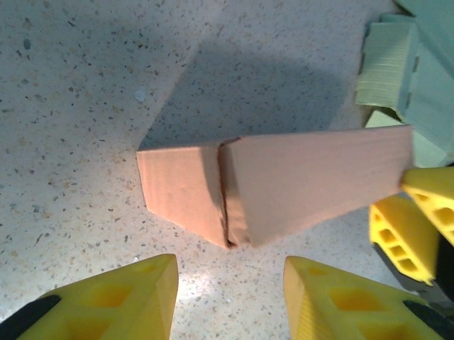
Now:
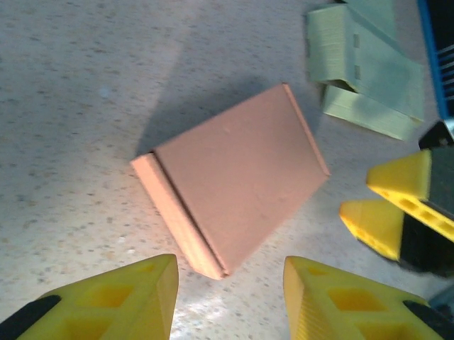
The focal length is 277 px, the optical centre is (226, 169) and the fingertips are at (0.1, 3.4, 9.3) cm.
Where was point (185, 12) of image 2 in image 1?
[244, 7]
